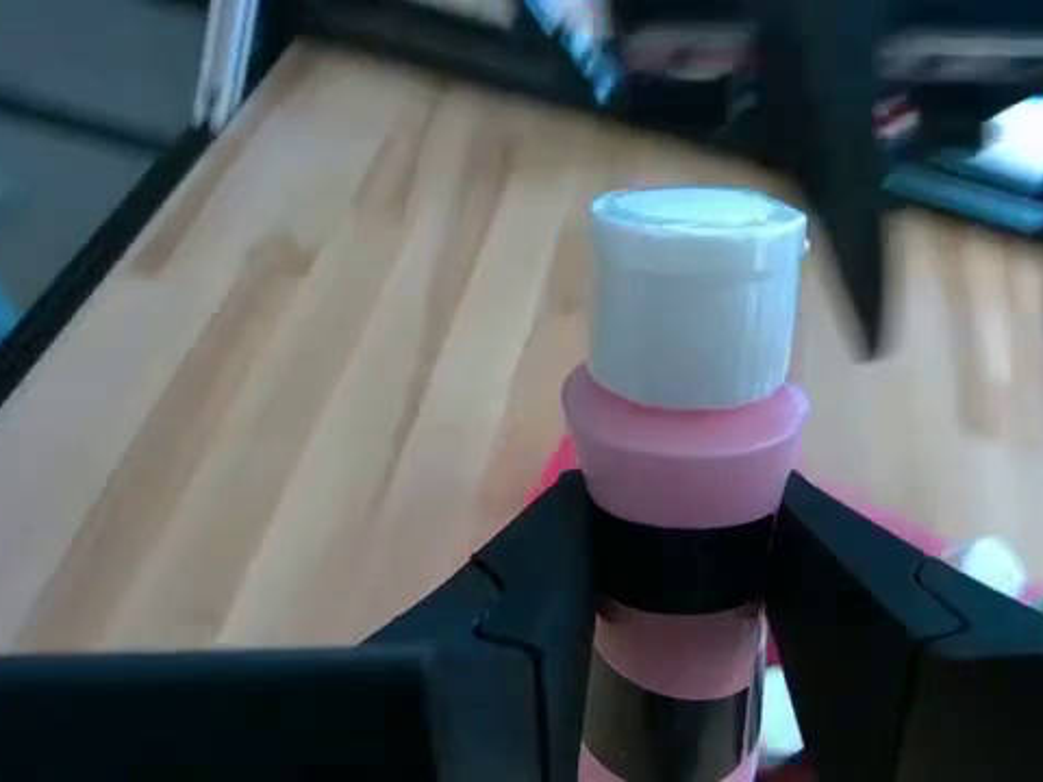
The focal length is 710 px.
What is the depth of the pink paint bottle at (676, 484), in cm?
8.7
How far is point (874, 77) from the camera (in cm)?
14.8
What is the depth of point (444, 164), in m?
0.489
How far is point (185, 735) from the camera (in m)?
0.035
